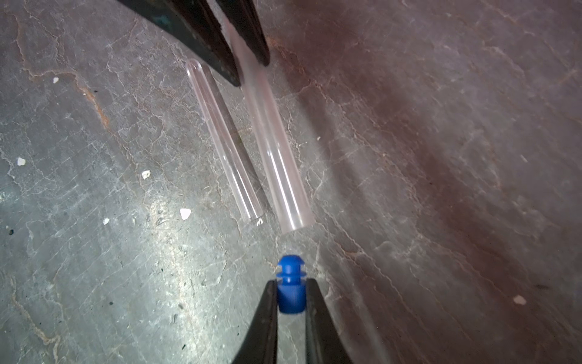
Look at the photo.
What depth does the camera see the tube at (x=247, y=201) at? A rough figure will do.
about 16 cm
Checking: how far is the blue stopper at (x=292, y=276) from my camera right now? A rough figure will do.
about 9 cm
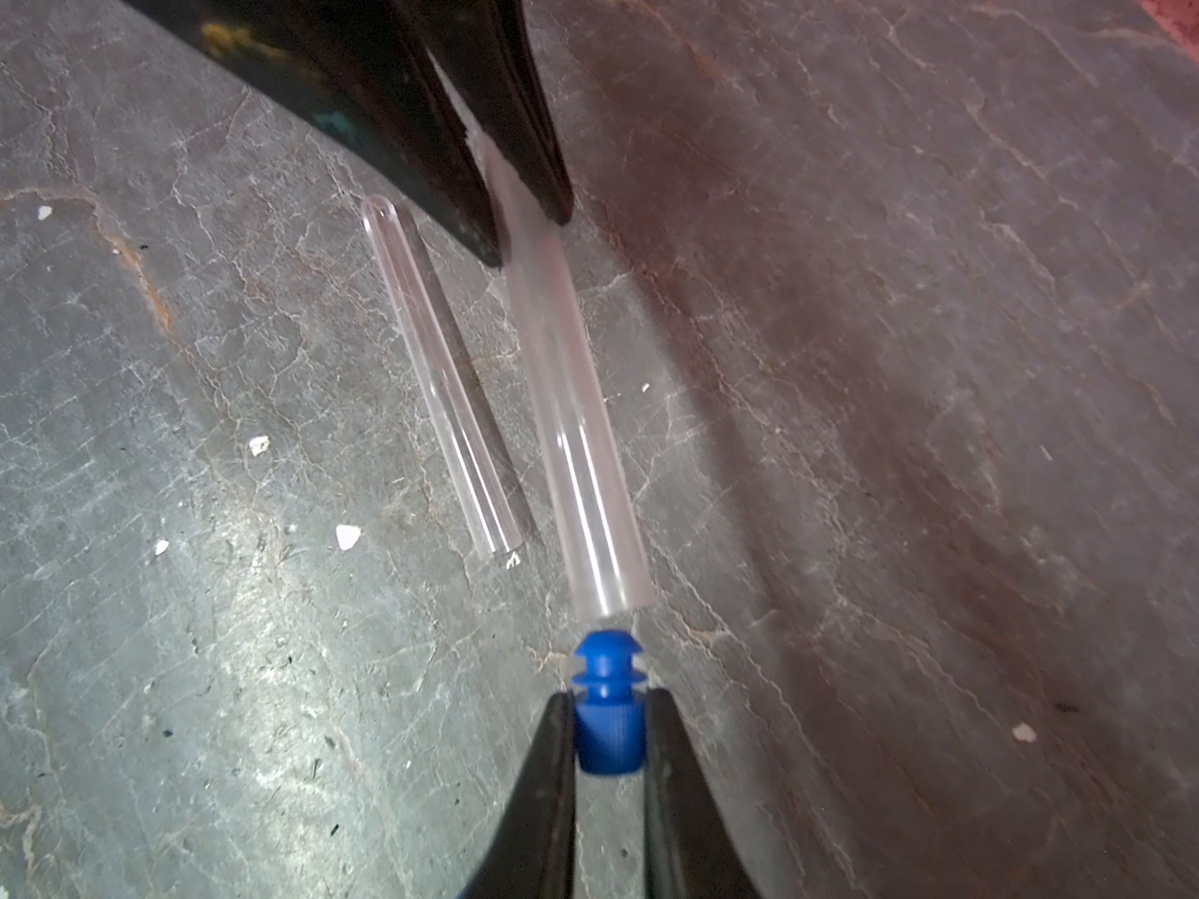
What depth does the camera see the blue stopper at (x=605, y=697) at? A rough figure will do.
about 9 cm
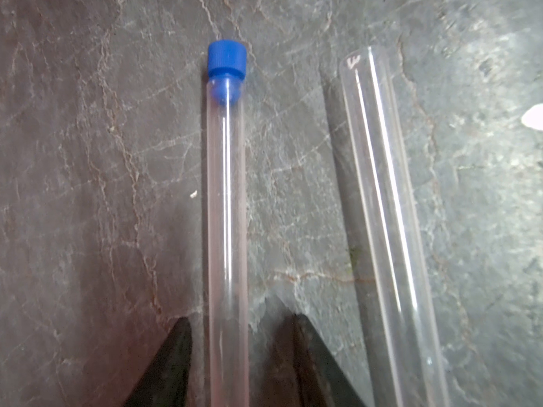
What depth does the camera see the tube at (x=392, y=231) at? A rough figure will do.
about 9 cm
